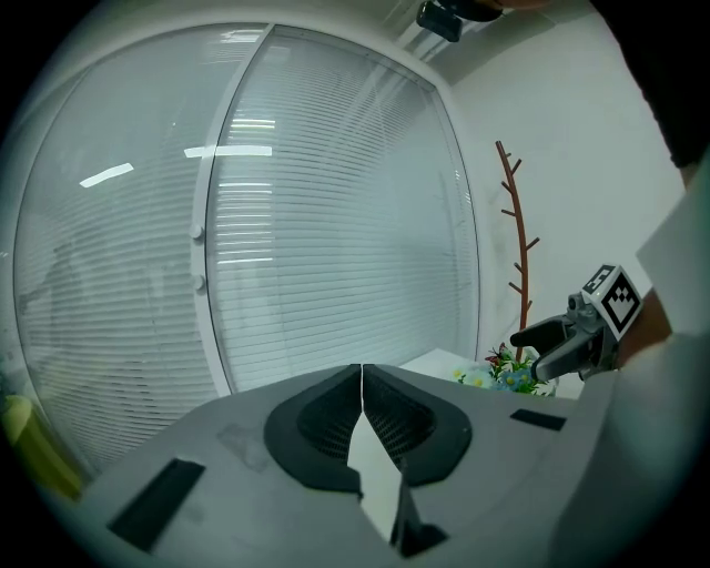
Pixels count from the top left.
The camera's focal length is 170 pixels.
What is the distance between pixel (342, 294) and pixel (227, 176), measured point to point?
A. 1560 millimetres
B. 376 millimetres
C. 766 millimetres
B

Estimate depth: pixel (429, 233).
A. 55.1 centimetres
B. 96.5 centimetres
A

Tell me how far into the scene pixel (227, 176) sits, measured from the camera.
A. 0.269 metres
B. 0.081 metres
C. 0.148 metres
A

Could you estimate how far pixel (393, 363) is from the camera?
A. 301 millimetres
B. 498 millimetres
B

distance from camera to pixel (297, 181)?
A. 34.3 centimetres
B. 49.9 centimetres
A

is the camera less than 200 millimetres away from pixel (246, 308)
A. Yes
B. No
B

